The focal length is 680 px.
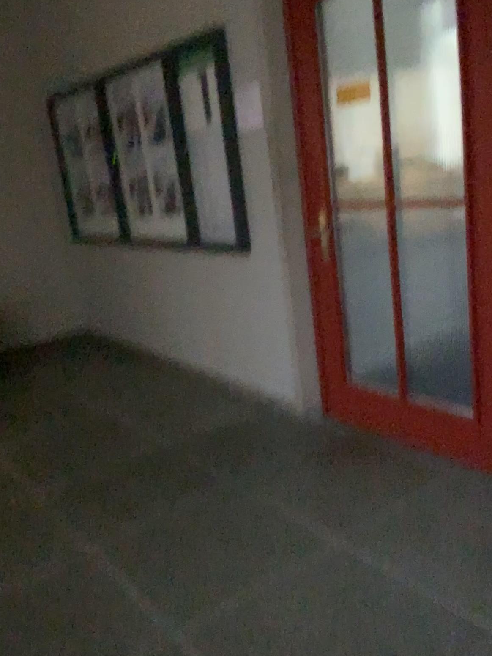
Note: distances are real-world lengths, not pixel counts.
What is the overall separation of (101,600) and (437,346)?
64.2 inches

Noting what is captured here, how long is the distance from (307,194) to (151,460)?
4.96 feet

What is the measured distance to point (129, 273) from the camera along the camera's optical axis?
4.95m

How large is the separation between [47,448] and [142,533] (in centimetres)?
122

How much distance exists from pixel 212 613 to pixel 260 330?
1826 millimetres

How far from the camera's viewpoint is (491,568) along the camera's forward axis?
2.24 metres

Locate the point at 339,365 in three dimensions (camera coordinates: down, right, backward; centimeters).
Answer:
(19, 47, -342)

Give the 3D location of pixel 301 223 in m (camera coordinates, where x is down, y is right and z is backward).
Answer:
(-0.51, 0.27, -3.31)

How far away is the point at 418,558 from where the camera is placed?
91.8 inches

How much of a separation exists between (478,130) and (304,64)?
1.00 meters

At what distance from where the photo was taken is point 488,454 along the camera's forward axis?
2728 mm

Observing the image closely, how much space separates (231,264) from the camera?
152 inches

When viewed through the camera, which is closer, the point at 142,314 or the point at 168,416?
the point at 168,416

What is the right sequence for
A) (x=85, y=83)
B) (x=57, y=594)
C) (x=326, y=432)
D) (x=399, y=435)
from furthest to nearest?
(x=85, y=83)
(x=326, y=432)
(x=399, y=435)
(x=57, y=594)

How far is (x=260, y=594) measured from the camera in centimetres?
224

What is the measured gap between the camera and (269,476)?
306cm

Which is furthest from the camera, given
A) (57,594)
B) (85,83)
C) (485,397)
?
(85,83)

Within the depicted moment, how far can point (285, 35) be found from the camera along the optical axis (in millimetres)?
3081

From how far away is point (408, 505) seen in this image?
2672 millimetres

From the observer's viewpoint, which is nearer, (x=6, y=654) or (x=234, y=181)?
(x=6, y=654)

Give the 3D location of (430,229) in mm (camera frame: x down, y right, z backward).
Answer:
(-401, 751, -2764)

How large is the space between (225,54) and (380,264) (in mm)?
1335

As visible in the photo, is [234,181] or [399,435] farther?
[234,181]
